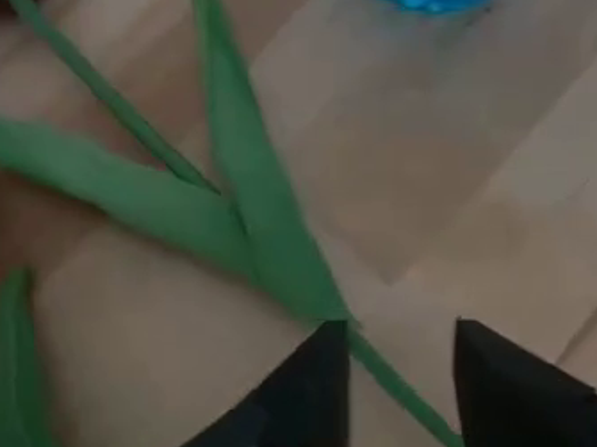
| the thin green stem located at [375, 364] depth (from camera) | 14 centimeters |
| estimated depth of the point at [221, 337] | 14 centimeters |
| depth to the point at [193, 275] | 14 centimeters |
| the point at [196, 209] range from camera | 14 centimeters |
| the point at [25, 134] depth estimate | 14 centimeters |
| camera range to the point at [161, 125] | 16 centimeters |
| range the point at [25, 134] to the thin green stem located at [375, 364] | 10 centimeters |
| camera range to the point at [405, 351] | 14 centimeters |
